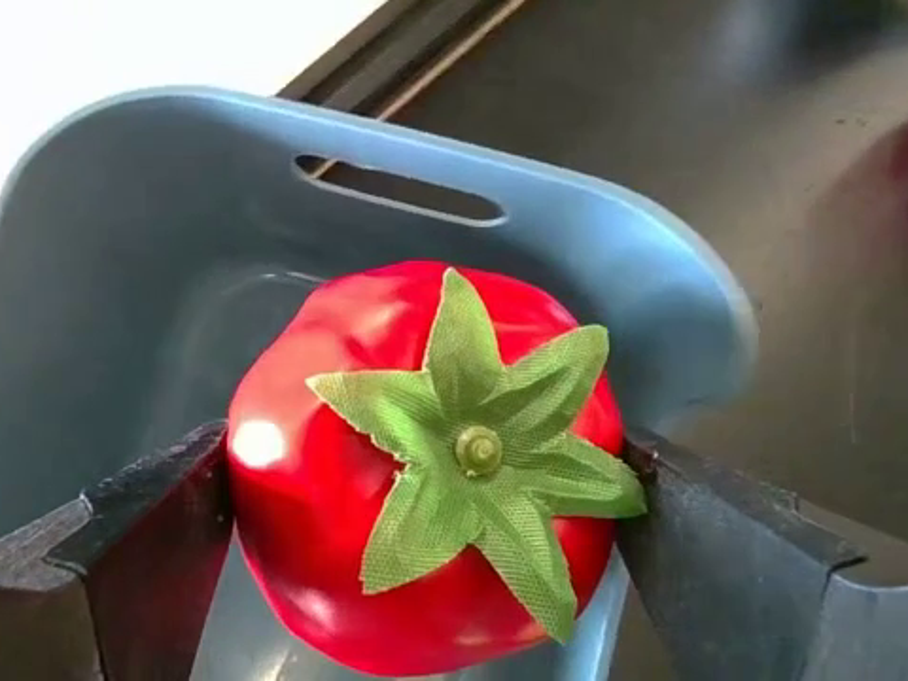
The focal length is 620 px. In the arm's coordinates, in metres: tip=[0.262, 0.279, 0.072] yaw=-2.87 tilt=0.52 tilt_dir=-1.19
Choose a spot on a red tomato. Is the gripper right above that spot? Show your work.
Red tomato: pixel (313, 475)
Where the gripper would land: (425, 452)
Offset right in the image ≈ -0.016 m
Offset up in the image ≈ -0.003 m
Image right, in the arm's axes = (cos(yaw), sin(yaw)) = (cos(-2.87), sin(-2.87)) = (-0.963, -0.268)
Image up, in the arm's axes = (-sin(yaw), cos(yaw)) = (0.268, -0.963)
Move = offset right × image right + offset up × image up = -0.016 × (-0.963, -0.268) + (-0.003) × (0.268, -0.963) = (0.015, 0.007) m
New position = tip + move = (0.262, 0.279) + (0.015, 0.007) = (0.277, 0.286) m
Length of the move = √(0.015² + 0.007²) = 0.017 m
Lined up (within 0.02 m)? 0.017 < 0.02, so yes
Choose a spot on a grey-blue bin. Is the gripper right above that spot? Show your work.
Grey-blue bin: pixel (165, 243)
Where the gripper would land: (425, 452)
Offset right in the image ≈ -0.065 m
Offset up in the image ≈ 0.053 m
Image right, in the arm's axes = (cos(yaw), sin(yaw)) = (cos(-2.87), sin(-2.87)) = (-0.963, -0.268)
Image up, in the arm's axes = (-sin(yaw), cos(yaw)) = (0.268, -0.963)
Move = offset right × image right + offset up × image up = -0.065 × (-0.963, -0.268) + 0.053 × (0.268, -0.963) = (0.077, -0.034) m
New position = tip + move = (0.262, 0.279) + (0.077, -0.034) = (0.339, 0.245) m
Length of the move = √(0.077² + (-0.034)²) = 0.084 m
Lined up (within 0.02 m)? 0.084 ≥ 0.02, so no
